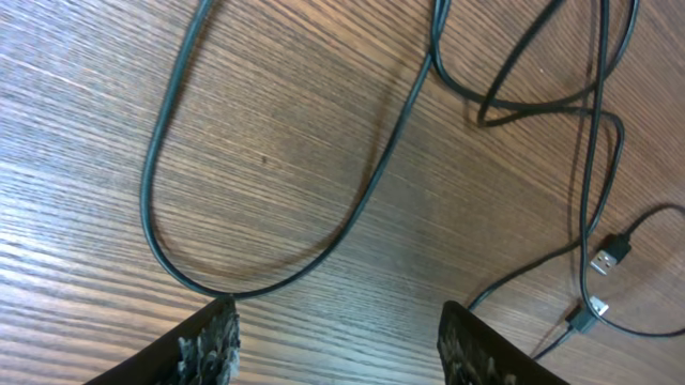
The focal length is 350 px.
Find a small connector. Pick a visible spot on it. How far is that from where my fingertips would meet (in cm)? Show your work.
Where the fingertips would meet: at (339, 316), depth ≈ 9.5 cm
Small connector: at (612, 252), depth ≈ 24.3 cm
Ahead = object depth − fingertip depth = 24.3 − 9.5 = 14.8 cm
Right of the fingertips ≈ 19.1 cm
Down from the fingertips ≈ 0.8 cm
Distance = √(ahead² + right² + down²) = √(14.8² + 19.1² + 0.8²) = 24.2 cm
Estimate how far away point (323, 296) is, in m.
0.185
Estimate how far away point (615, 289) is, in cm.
27.5
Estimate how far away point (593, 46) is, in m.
0.181
